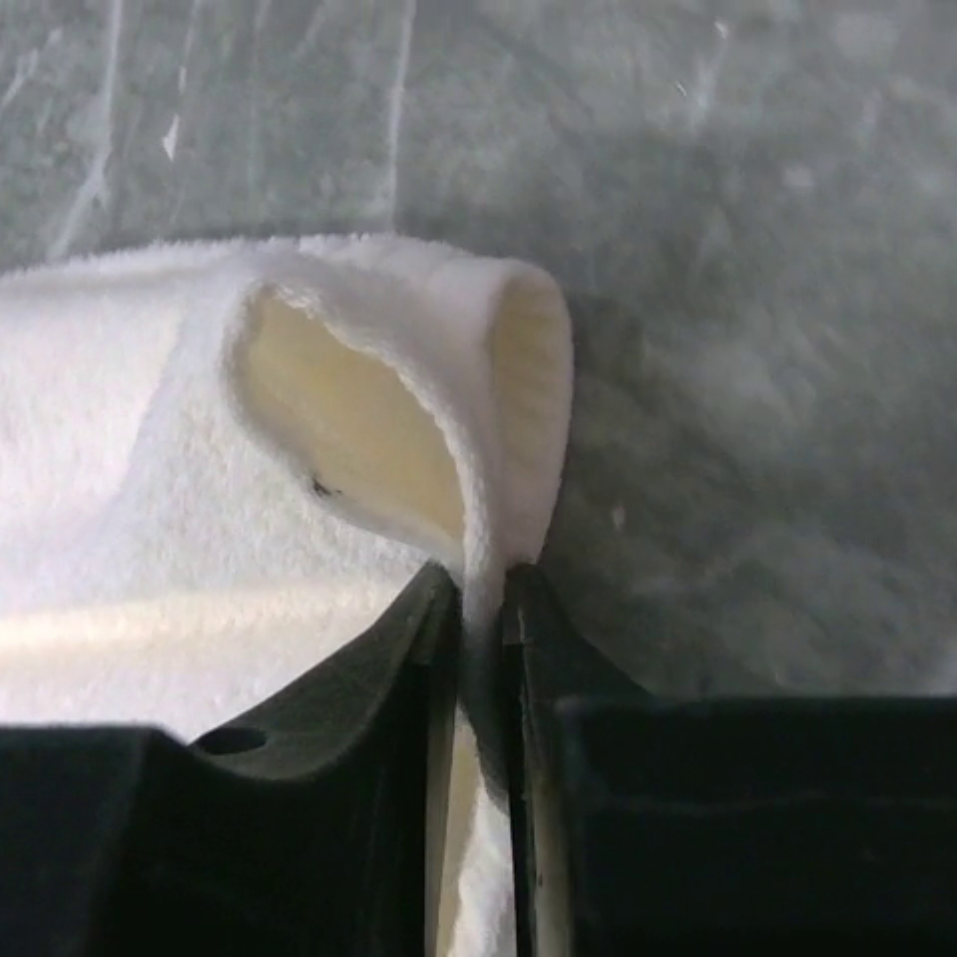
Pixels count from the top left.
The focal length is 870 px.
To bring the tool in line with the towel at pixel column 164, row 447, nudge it left.
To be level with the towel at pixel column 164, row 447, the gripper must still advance 5 cm.
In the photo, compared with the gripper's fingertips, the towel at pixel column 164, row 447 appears higher.
